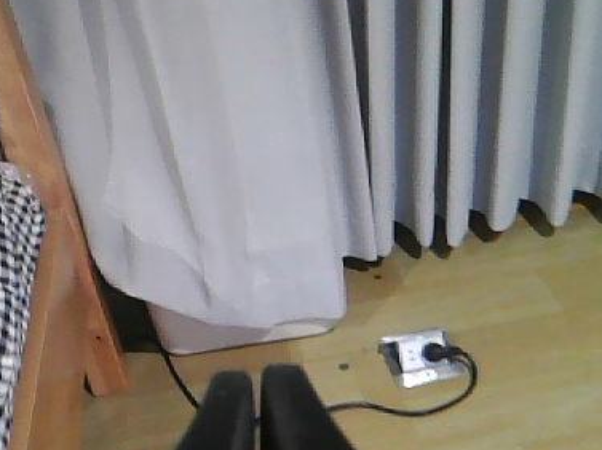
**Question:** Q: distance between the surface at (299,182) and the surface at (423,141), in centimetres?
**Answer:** Approximately 29.2 cm

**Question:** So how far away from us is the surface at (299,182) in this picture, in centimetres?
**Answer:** Approximately 126.8 cm

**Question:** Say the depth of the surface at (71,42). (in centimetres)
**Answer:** Approximately 113.4 cm

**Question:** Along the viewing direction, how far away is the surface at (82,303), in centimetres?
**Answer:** Approximately 118.5 cm

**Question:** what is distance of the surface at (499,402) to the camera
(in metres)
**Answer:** Approximately 1.292 m

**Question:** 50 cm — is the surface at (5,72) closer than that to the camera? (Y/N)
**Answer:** N

